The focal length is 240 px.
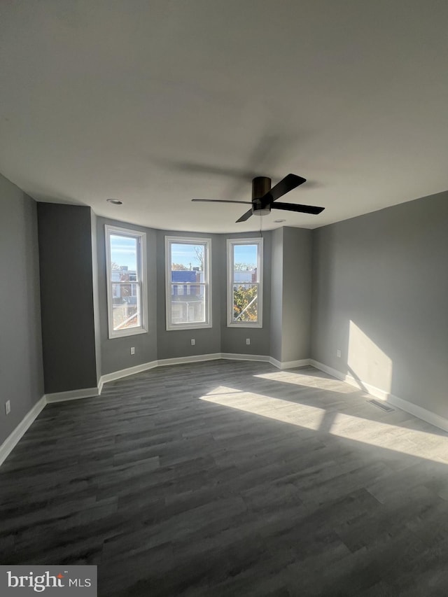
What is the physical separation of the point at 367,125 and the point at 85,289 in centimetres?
353

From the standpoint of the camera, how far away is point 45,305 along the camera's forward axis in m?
3.23

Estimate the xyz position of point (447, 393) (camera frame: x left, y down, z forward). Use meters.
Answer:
(-2.47, 1.05, 2.70)

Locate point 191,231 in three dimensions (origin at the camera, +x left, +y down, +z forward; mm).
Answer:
(640, -1320, 4801)

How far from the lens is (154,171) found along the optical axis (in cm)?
223

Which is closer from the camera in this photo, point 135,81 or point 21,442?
point 135,81

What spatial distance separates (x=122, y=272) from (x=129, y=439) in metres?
2.69

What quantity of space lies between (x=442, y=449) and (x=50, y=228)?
5085 mm

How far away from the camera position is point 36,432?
8.69ft

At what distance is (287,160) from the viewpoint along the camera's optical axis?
2.00 meters

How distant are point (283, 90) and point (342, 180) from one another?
143cm

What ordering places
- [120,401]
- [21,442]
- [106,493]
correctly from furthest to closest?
[120,401]
[21,442]
[106,493]

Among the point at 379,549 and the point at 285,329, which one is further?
the point at 285,329

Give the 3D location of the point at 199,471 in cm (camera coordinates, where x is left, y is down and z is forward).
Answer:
(21, 149, 211)

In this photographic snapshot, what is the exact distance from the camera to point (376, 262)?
3.50m

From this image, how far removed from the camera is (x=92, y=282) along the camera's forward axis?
3.42 meters

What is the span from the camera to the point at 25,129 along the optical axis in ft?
5.27

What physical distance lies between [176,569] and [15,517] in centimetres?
122

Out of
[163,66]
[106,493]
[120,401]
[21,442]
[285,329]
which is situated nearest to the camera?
[163,66]

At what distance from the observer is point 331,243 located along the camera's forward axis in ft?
14.1

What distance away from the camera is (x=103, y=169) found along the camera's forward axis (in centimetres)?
219

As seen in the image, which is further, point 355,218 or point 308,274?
point 308,274

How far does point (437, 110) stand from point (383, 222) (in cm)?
219
